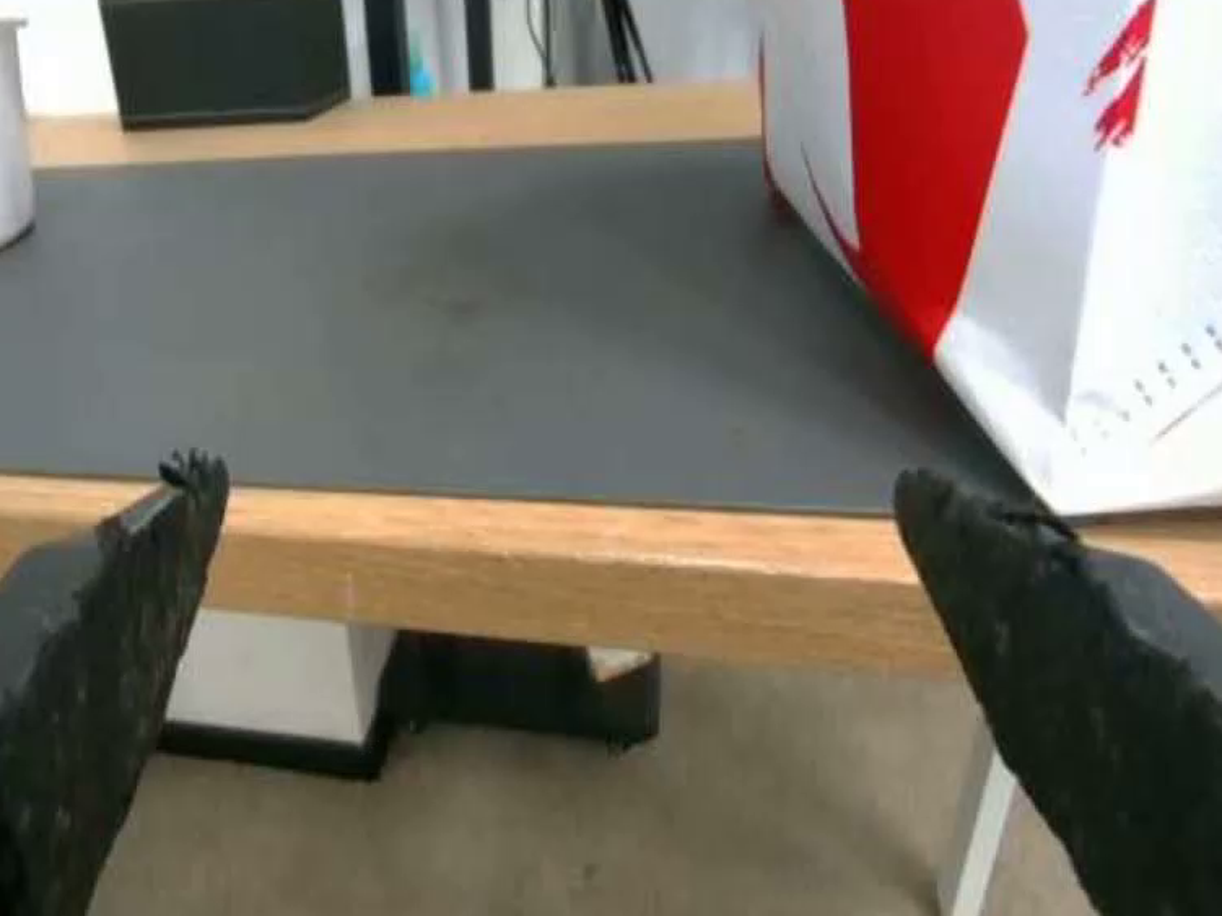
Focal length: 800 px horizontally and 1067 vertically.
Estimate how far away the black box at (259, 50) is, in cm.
77.6
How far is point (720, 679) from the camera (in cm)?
139.4
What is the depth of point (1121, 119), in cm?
17.1
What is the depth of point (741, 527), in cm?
21.1
